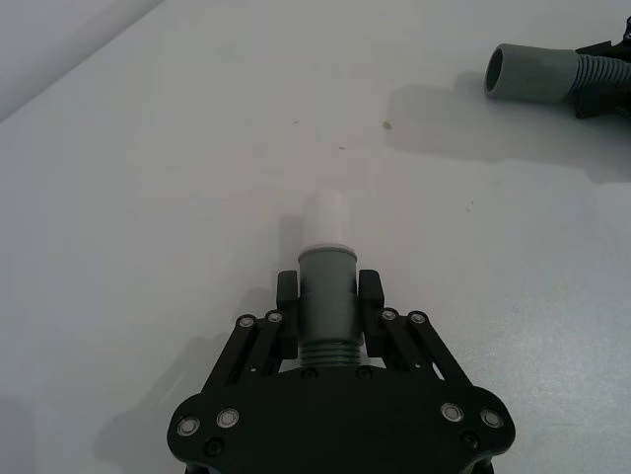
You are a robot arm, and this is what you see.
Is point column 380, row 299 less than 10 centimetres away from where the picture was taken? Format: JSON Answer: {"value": false}
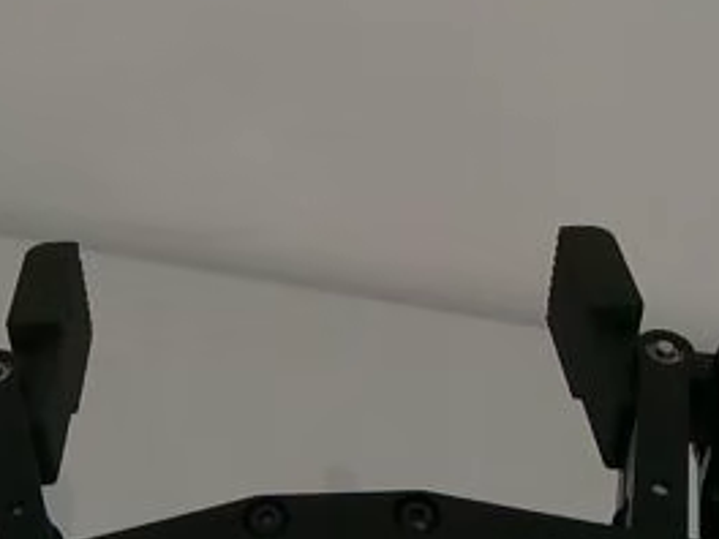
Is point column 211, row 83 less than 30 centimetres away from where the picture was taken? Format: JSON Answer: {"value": false}
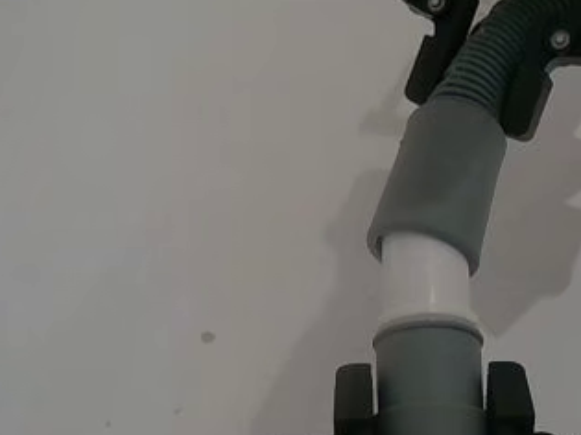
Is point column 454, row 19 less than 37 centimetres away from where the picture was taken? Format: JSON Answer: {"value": true}
